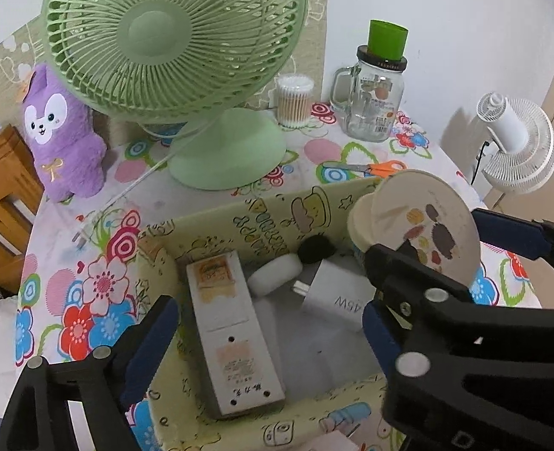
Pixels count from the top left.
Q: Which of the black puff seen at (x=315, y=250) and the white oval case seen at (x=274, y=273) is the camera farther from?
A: the black puff
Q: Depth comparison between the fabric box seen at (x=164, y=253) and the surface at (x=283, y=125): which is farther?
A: the surface at (x=283, y=125)
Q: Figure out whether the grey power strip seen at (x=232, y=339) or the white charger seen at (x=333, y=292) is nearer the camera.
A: the grey power strip
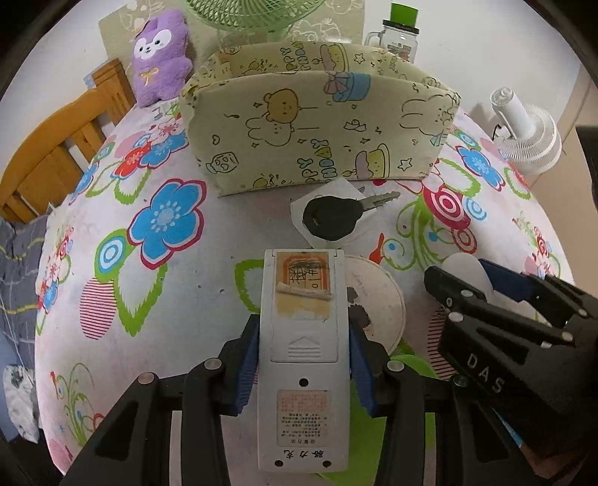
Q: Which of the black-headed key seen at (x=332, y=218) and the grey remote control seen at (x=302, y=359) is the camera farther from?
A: the black-headed key
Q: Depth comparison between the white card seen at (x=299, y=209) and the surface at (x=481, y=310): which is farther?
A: the white card seen at (x=299, y=209)
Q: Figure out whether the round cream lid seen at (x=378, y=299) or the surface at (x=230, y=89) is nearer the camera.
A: the surface at (x=230, y=89)
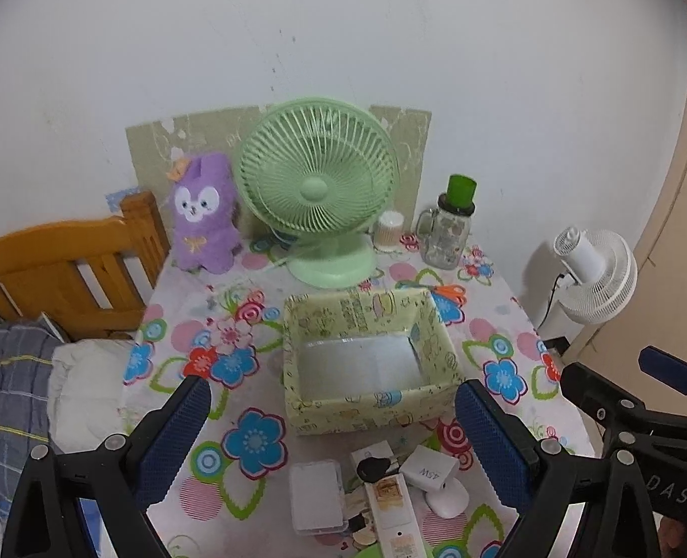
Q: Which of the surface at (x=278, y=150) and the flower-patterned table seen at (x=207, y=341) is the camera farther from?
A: the flower-patterned table seen at (x=207, y=341)
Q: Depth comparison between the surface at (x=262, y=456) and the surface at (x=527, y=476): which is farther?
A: the surface at (x=262, y=456)
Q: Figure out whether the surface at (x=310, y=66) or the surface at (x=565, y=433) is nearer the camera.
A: the surface at (x=565, y=433)
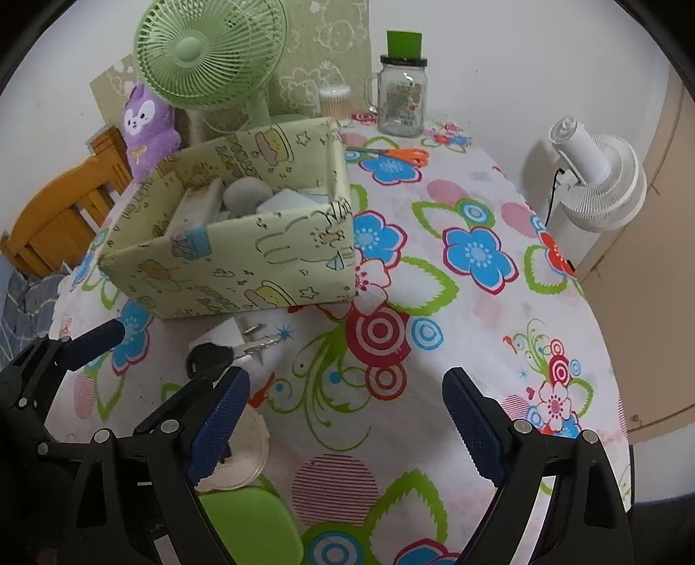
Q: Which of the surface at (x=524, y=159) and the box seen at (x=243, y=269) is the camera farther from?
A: the surface at (x=524, y=159)
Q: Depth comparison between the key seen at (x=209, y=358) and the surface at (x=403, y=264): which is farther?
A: the surface at (x=403, y=264)
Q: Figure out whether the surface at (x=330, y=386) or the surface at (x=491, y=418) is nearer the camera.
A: the surface at (x=491, y=418)
